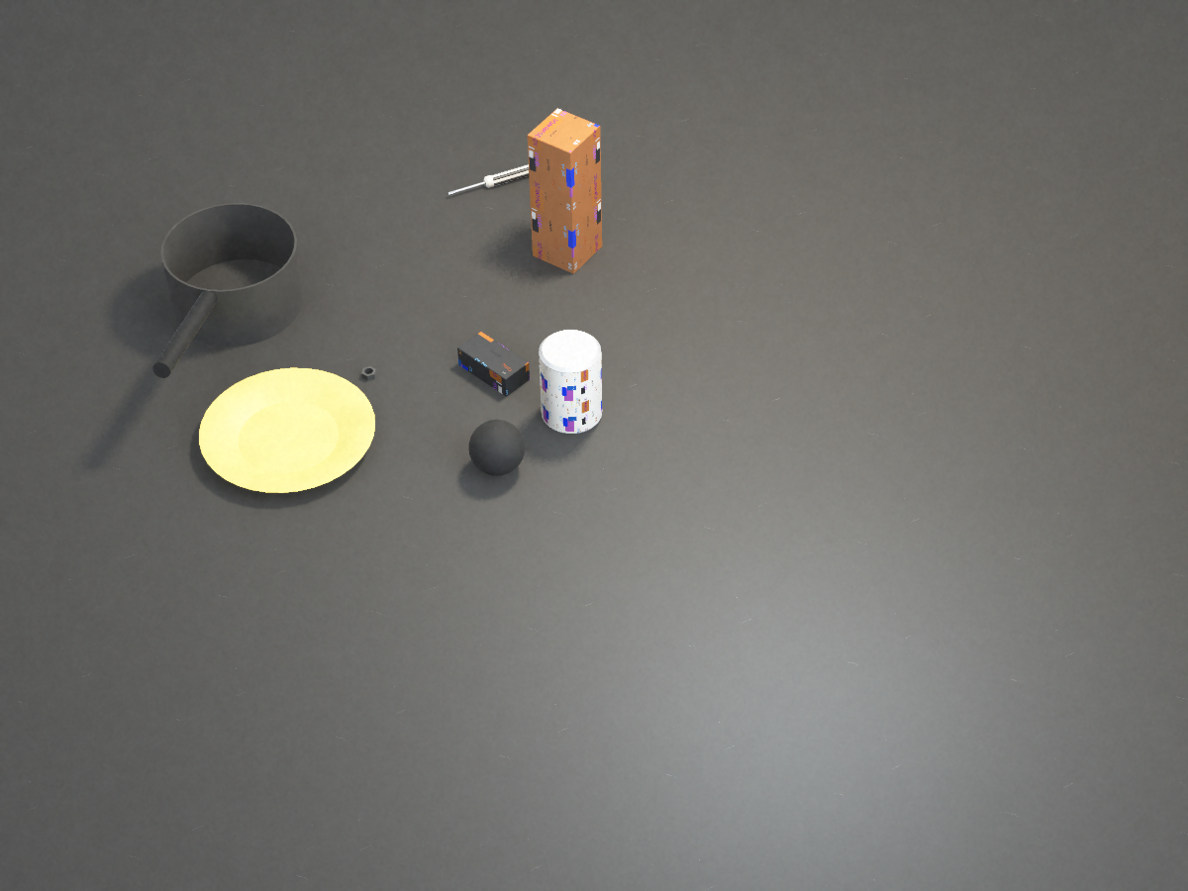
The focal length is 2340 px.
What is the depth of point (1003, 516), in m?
2.727
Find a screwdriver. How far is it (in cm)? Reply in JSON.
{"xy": [500, 177], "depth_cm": 315.3}
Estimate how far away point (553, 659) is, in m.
2.587
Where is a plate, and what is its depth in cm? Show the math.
Location: (286, 430)
Endpoints: (199, 430), (373, 430)
Span in pixels = 373 - 199 = 174 px
True span ≈ 21.0 cm
Distance from the camera = focal length * true span / span in pixels = 2340 * 21.0 / 174 = 282.4 cm
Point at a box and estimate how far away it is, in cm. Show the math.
Location: (565, 190)
Endpoints: (563, 111), (566, 270)
Span in pixels = sqrt((566 - 563)^2 + (270 - 111)^2) = 159 px
True span ≈ 21.2 cm
Distance from the camera = focal length * true span / span in pixels = 2340 * 21.2 / 159 = 312.0 cm
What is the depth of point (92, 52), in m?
3.389
